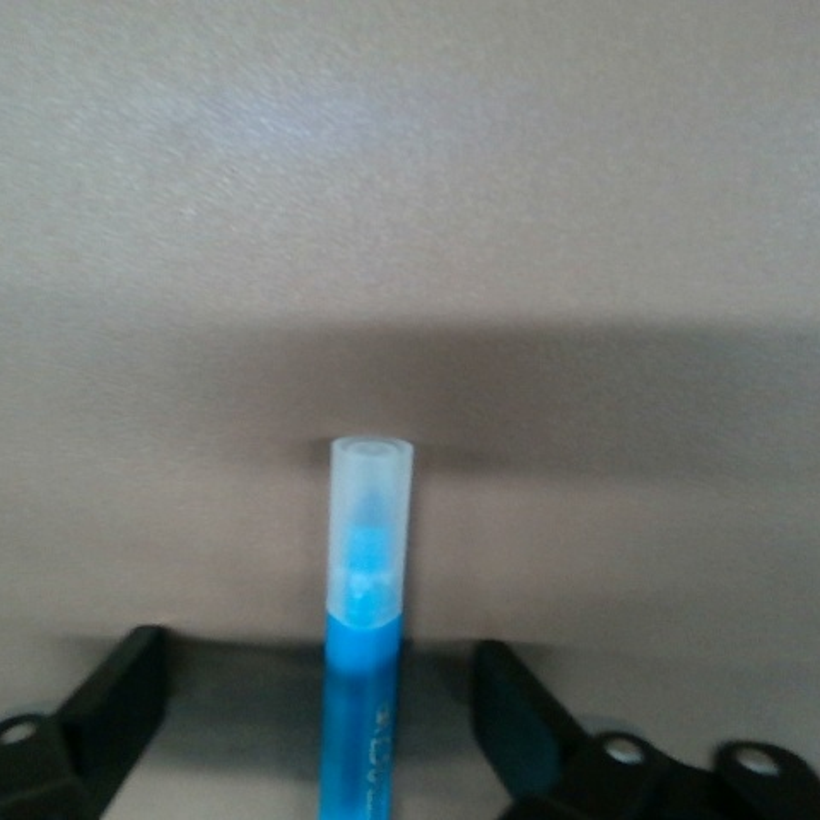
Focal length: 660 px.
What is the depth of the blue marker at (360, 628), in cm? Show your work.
Actual size ≈ 1.5 cm
Edge pixels: (327, 627), (400, 630)
Size in pixels = √((400 - 327)² + (630 - 627)²) = 73 px
Depth = focal length · actual size / size in pixels = 660 · 1.5 / 73 = 13.6 cm
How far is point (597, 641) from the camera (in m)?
0.141
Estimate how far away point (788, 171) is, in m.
0.119
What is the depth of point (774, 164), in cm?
11.9
